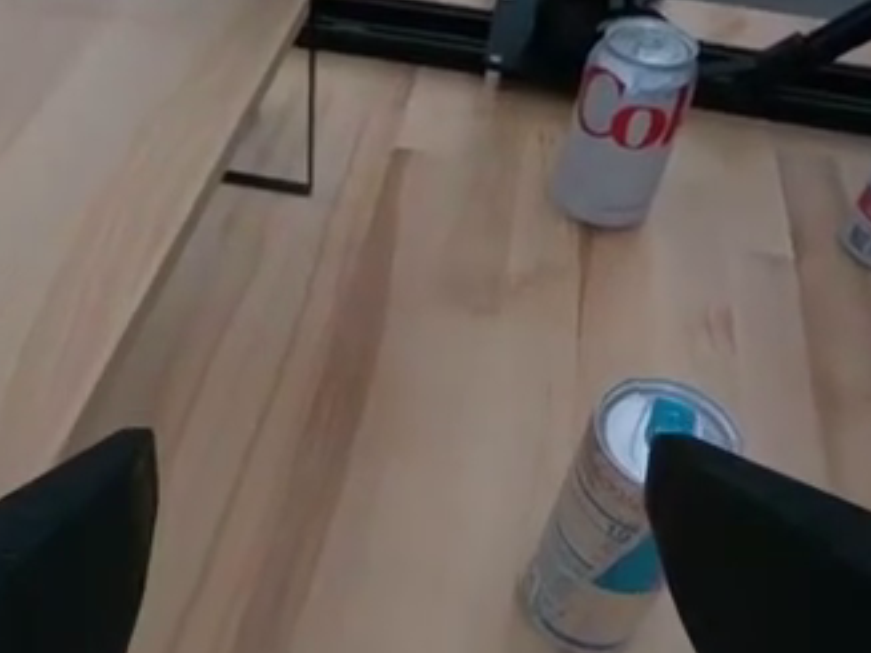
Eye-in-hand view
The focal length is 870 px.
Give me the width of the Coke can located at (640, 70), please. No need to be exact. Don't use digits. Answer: Six centimetres.
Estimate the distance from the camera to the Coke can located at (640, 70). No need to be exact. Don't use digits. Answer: Forty-nine centimetres.
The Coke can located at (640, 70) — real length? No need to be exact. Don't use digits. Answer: Thirteen centimetres.
